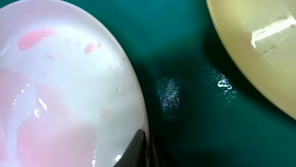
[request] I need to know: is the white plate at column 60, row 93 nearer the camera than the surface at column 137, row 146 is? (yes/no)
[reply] No.
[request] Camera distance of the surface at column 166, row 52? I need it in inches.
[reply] Close to 3.9 in.
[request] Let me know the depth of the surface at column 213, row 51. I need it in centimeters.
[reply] I'd say 9.1 cm.
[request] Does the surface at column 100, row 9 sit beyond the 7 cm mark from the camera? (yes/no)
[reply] Yes.
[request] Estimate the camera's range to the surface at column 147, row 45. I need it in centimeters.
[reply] Maybe 10.1 cm.
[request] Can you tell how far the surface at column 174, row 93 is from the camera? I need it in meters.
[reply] Somewhere near 0.097 m.
